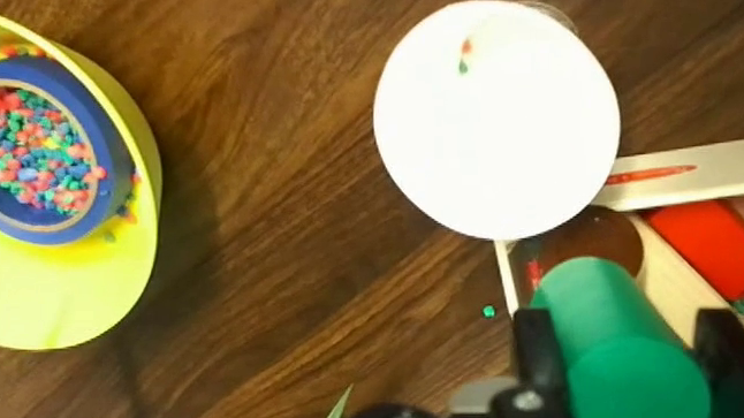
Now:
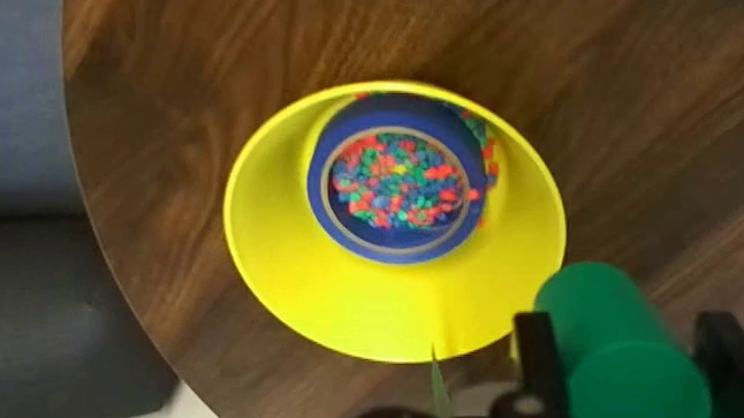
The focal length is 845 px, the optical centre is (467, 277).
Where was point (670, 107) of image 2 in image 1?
[324, 124]
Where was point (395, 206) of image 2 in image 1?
[42, 183]
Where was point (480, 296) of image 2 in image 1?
[105, 292]
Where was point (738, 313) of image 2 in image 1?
[419, 387]
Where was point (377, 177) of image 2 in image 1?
[25, 147]
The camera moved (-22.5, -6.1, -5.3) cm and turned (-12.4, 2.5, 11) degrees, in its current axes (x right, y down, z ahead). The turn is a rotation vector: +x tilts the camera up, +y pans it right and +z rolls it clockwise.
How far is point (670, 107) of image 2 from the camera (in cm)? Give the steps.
Same point in image 1: (324, 124)
Lens distortion: small
With the camera's turn undone = (324, 124) rotated by (12.4, -2.5, -11) degrees = (229, -40)
Parallax in x = 229 - 670 = -441 px
Pixels from centre = 229 - 467 = -238 px
Depth = (focal length × move right - pixels from centre × move ahead) / parallax = (845 × (-22.5) - (-238) × (-5.3)) / (-441) = (-19012.5 - 1261.4) / (-441) = -20273.9 / (-441) = 46.0 cm
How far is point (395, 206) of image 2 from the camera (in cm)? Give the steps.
Same point in image 1: (42, 183)
Lens distortion: small
With the camera's turn undone = (42, 183) rotated by (12.4, -2.5, -11) degrees = (-52, 81)
Parallax in x = -52 - 395 = -447 px
Pixels from centre = -52 - 467 = -519 px
Depth = (focal length × move right - pixels from centre × move ahead) / parallax = (845 × (-22.5) - (-519) × (-5.3)) / (-447) = (-19012.5 - 2750.7) / (-447) = -21763.2 / (-447) = 48.7 cm
